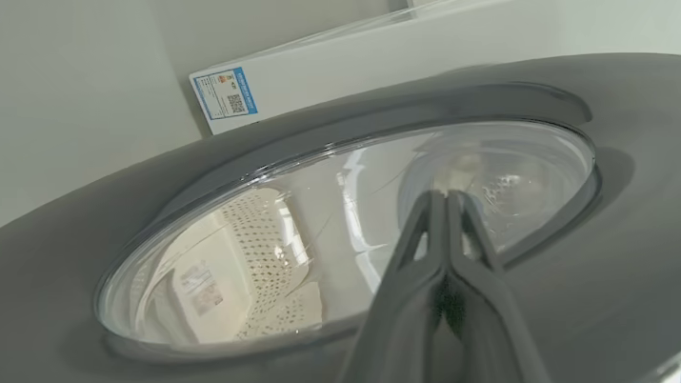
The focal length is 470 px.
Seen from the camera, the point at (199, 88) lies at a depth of 30.2 inches.
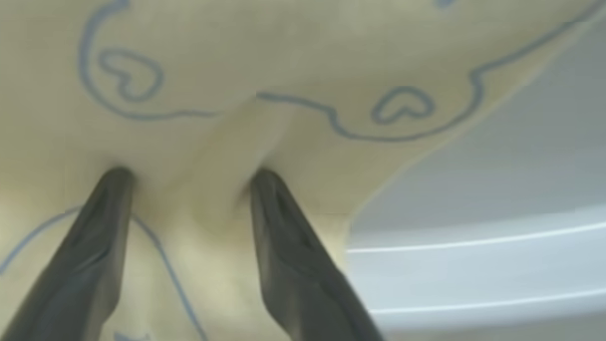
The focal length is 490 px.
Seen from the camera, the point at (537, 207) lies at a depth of 5.6 inches.
